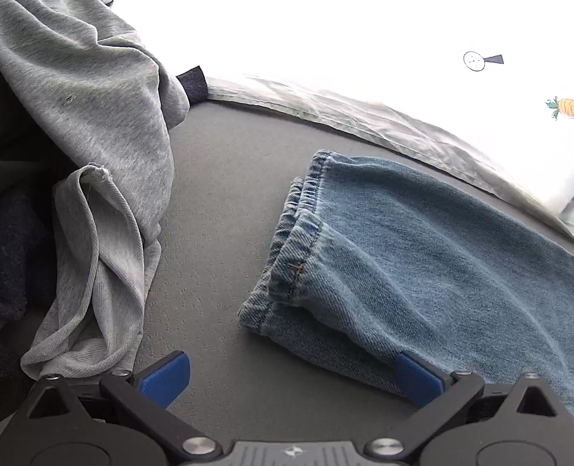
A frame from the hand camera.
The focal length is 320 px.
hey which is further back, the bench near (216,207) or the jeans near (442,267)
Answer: the bench
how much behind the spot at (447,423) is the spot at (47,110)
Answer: about 6.9 centimetres
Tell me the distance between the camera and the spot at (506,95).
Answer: about 30.4 centimetres
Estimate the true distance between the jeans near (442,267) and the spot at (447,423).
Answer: about 18.6 centimetres
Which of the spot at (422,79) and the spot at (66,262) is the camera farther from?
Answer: the spot at (422,79)
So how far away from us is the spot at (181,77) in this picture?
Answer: about 43.1 centimetres
